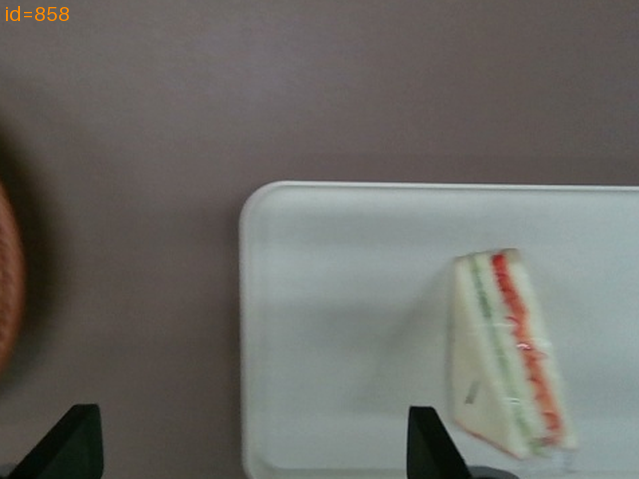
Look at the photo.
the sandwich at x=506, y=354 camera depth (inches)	13.8
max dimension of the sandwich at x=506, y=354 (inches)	5.8
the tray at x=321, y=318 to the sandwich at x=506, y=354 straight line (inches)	5.5
